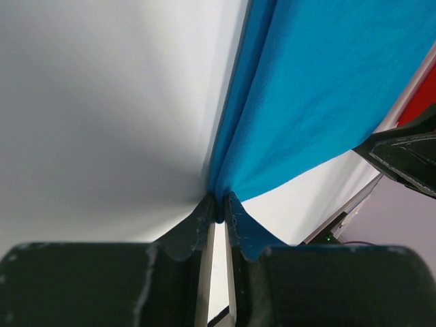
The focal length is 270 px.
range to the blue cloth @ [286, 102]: 12.9 cm
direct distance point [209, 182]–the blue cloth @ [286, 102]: 5.5 cm
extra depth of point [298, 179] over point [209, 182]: 10.0 cm
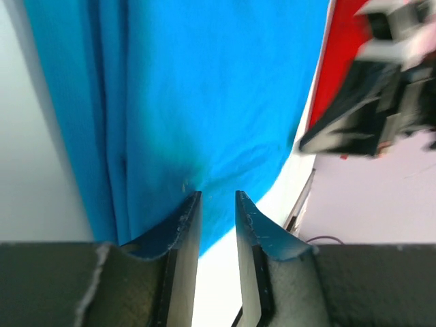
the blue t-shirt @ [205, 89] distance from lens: 12.5 cm
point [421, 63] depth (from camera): 25.1 cm
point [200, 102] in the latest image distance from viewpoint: 12.5 cm
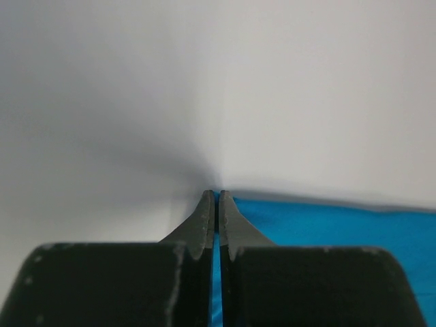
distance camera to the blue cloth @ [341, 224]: 19.8 cm
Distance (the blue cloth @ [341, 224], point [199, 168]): 12.4 cm
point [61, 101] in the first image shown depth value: 6.7 cm
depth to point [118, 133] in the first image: 8.4 cm
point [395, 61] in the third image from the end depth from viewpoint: 20.8 cm
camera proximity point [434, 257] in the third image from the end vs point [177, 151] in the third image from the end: point [177, 151] in the third image from the end
